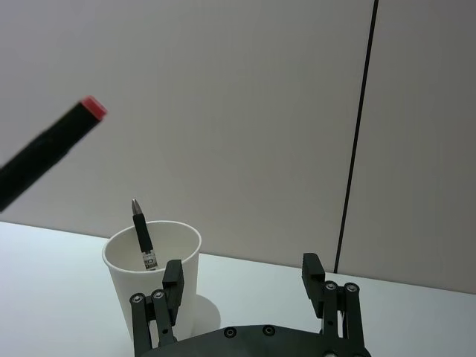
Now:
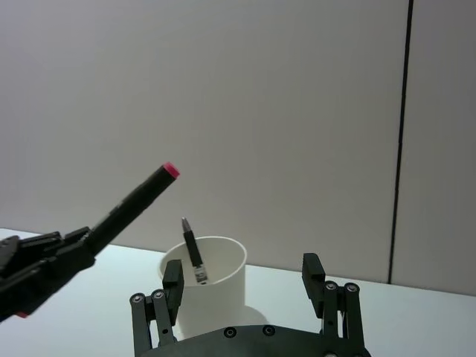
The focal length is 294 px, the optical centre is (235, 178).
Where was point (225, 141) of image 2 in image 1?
[184, 121]
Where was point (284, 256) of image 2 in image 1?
[236, 244]
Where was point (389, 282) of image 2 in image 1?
[335, 271]
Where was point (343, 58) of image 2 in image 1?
[312, 46]
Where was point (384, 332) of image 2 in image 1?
hidden
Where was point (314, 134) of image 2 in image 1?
[276, 121]
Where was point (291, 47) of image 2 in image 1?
[261, 28]
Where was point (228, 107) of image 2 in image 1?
[190, 85]
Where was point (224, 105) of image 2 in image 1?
[185, 82]
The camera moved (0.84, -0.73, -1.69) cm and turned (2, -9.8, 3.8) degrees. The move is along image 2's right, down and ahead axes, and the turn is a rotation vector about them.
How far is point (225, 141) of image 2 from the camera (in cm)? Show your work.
Match in image 1: (184, 121)
Lens distortion: small
Corrected for the turn = (184, 121) rotated by (-2, 9.8, -3.8) degrees = (232, 134)
Disparity in x = 232 - 225 = 7 px, too small to triangulate
Estimated depth ≈ 41.0 cm
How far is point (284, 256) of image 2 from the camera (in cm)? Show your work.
Match in image 1: (236, 244)
Lens distortion: small
Corrected for the turn = (236, 244) rotated by (-2, 9.8, -3.8) degrees = (292, 254)
Disparity in x = 292 - 284 = 8 px, too small to triangulate
Estimated depth ≈ 44.2 cm
